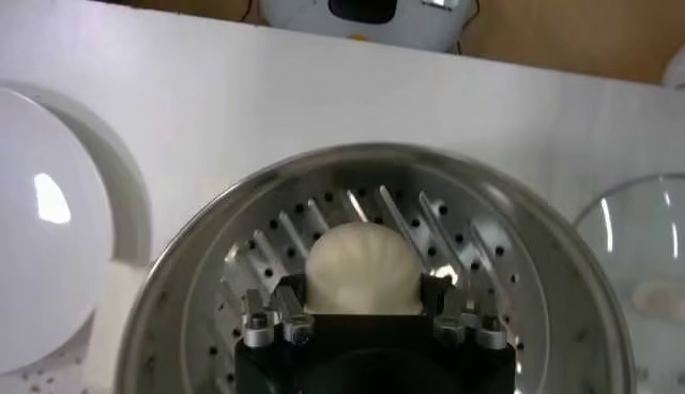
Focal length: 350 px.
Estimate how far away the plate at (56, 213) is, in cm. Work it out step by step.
Physical span ≈ 26.4 cm
Opposite edges: (56, 118), (56, 349)
Apparent span = 349 - 118 = 231 px
Distance from the camera = focal length * physical span / apparent span = 350 * 26.4 / 231 = 40.0 cm
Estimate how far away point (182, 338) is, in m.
0.255
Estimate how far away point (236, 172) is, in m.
0.403
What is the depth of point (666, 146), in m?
0.415
